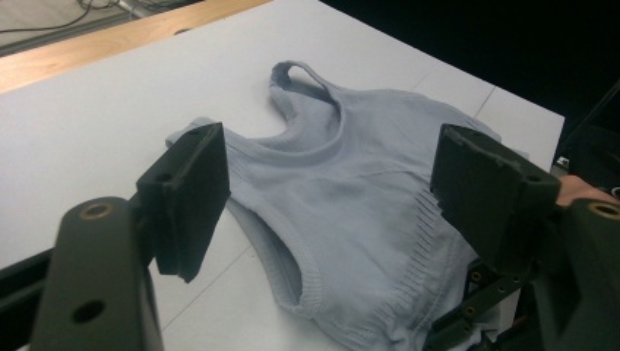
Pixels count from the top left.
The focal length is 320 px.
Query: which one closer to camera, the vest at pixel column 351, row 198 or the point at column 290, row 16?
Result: The closer one is the vest at pixel column 351, row 198.
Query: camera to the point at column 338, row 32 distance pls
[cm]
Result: 52.4 cm.
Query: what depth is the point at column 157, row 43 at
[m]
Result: I'd estimate 0.417 m.
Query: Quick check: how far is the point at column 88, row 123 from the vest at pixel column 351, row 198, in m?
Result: I'd say 0.269 m.
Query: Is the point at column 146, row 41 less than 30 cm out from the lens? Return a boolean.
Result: False
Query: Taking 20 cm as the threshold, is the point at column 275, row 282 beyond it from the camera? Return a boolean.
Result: True
